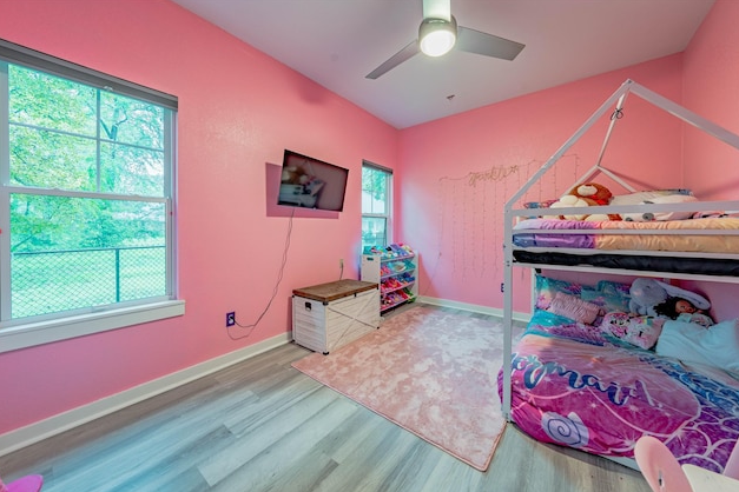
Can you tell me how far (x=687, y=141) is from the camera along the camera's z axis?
2269 millimetres

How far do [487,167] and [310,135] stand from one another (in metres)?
2.19

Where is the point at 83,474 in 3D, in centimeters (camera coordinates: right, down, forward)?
(-130, 104, 117)

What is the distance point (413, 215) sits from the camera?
403 centimetres

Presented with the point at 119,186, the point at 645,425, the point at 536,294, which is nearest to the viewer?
the point at 645,425

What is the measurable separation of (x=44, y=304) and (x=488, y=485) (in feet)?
7.97

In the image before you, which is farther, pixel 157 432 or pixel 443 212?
pixel 443 212

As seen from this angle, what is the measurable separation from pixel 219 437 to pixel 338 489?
0.72 metres

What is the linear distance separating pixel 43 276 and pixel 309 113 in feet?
7.60

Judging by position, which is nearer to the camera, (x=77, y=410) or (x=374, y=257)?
(x=77, y=410)

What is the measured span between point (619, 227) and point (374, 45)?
7.10 ft

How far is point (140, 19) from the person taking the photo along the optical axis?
5.38 feet

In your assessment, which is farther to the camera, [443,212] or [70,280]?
[443,212]

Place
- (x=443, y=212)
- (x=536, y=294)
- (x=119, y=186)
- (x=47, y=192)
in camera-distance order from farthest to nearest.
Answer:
(x=443, y=212), (x=536, y=294), (x=119, y=186), (x=47, y=192)

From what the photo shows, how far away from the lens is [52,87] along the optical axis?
1428 millimetres

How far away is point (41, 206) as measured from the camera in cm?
140

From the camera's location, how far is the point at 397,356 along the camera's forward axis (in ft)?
7.51

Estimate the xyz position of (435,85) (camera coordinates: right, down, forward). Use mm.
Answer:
(700, -1713, 2809)

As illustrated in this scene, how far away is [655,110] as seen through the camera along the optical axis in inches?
96.0

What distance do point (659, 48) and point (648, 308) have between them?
2.20m

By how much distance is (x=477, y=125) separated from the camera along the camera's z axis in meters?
3.37

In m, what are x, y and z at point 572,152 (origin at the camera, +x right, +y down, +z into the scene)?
(2.17, -1.00, 2.84)

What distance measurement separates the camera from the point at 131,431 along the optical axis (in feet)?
4.69
